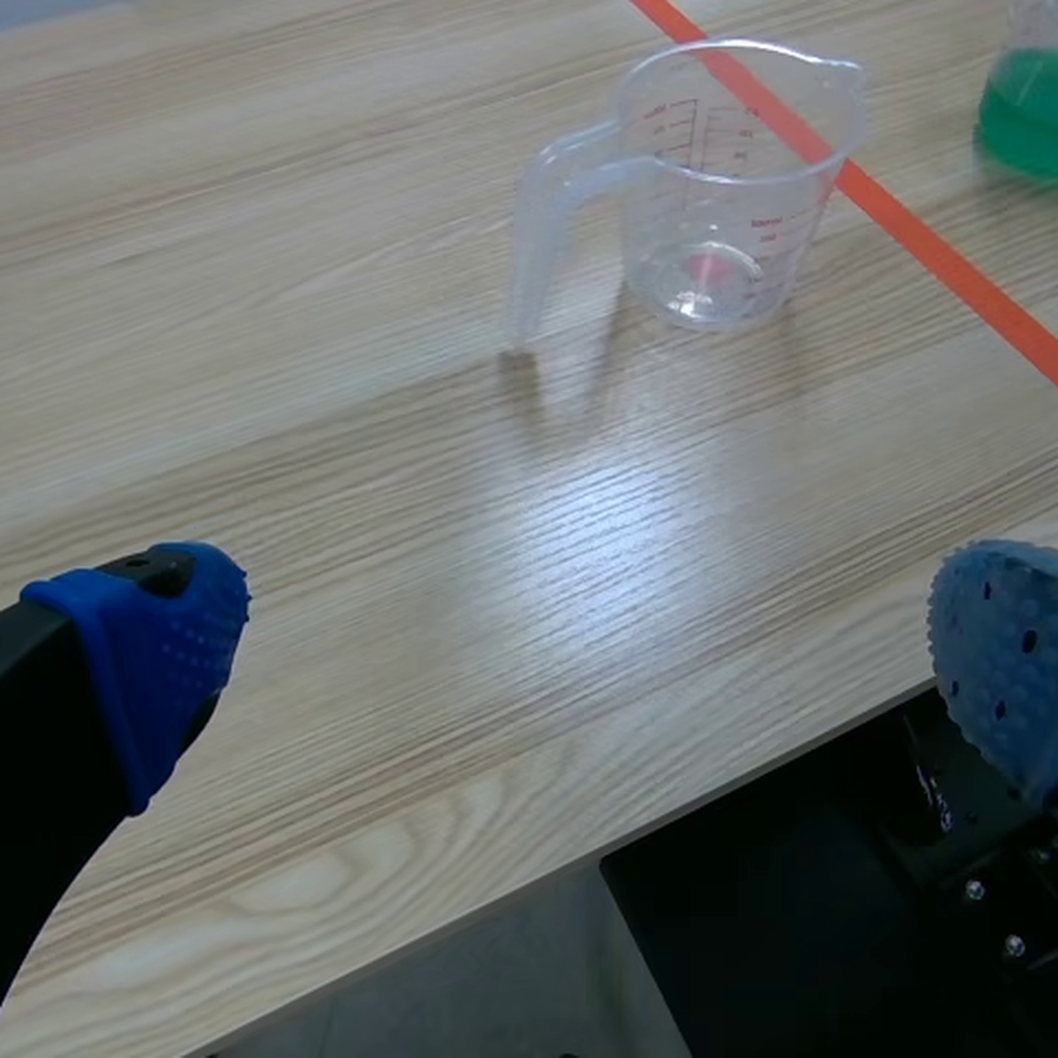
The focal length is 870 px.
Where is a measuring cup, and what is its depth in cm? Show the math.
Pixel: (721, 199)
Opposite edges: (521, 191), (829, 191)
Span in the image = 829 - 521 = 308 px
True span ≈ 11.3 cm
Depth = focal length * true span / span in the image = 870 * 11.3 / 308 = 31.9 cm
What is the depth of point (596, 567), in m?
0.315
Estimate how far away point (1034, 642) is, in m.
0.095
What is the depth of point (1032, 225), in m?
0.410
